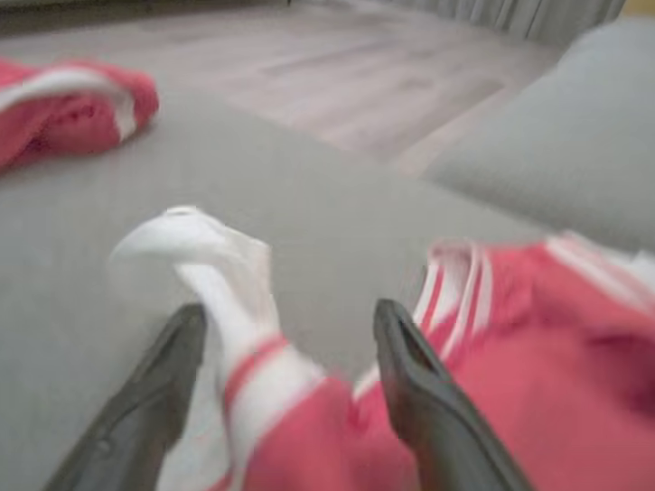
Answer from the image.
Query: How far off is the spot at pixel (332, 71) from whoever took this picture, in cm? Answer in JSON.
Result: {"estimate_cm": 187.6}
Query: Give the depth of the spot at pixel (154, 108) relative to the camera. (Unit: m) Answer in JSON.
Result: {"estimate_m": 0.327}
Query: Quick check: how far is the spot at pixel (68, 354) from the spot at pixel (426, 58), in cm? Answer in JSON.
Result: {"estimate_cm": 238.5}
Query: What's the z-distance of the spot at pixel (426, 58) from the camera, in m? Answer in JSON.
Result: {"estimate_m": 2.275}
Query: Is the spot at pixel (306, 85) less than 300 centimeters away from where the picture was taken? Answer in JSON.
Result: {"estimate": true}
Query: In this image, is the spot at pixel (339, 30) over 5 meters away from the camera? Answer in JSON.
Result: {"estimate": false}
